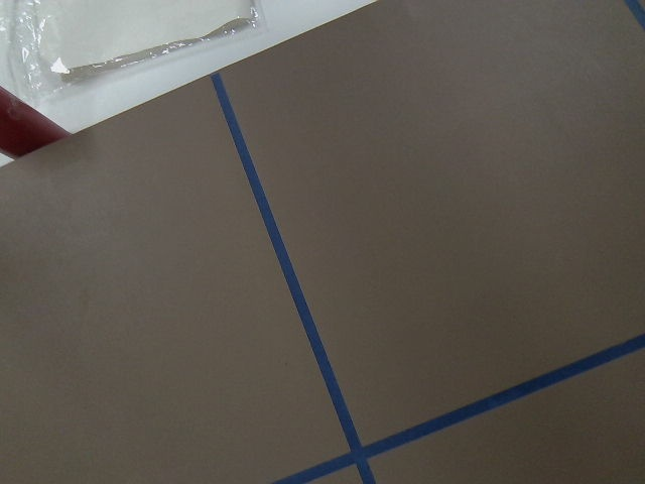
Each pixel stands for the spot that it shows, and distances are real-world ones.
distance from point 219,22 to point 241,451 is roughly 49.8 cm
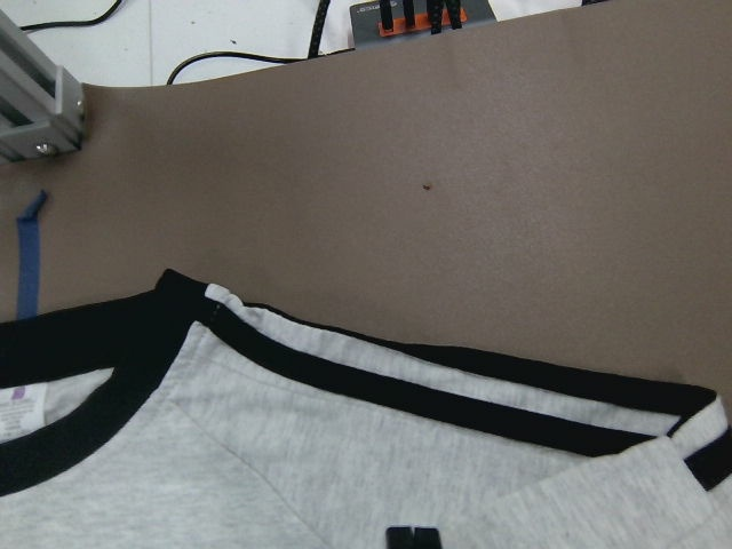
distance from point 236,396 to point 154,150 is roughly 12.6 cm
